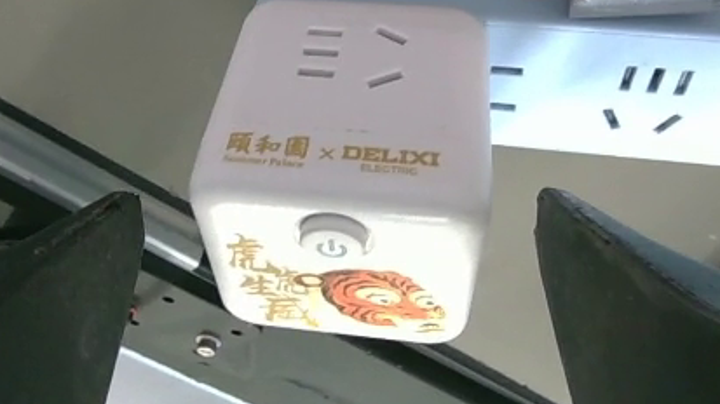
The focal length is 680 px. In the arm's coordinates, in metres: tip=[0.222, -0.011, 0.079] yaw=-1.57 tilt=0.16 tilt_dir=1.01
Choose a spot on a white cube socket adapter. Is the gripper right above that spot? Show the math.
White cube socket adapter: at (344, 176)
Spot straight below the gripper: (335, 205)
Error right in the picture ≈ 0.004 m
Error up in the picture ≈ 0.028 m
Picture right, in the arm's axes = (cos(yaw), sin(yaw)) = (cos(-1.57), sin(-1.57)) = (0.001, -1.000)
Picture up, in the arm's axes = (-sin(yaw), cos(yaw)) = (1.000, 0.001)
Move = error right * picture right + error up * picture up = 0.004 * (0.001, -1.000) + 0.028 * (1.000, 0.001) = (0.028, -0.004) m
New position = tip + move = (0.222, -0.011) + (0.028, -0.004) = (0.250, -0.015) m
Distance to move = sqrt(0.028^2 + (-0.004)^2) = 0.028 m
Lined up (within 0.02 m)? 0.028 >= 0.02, so no
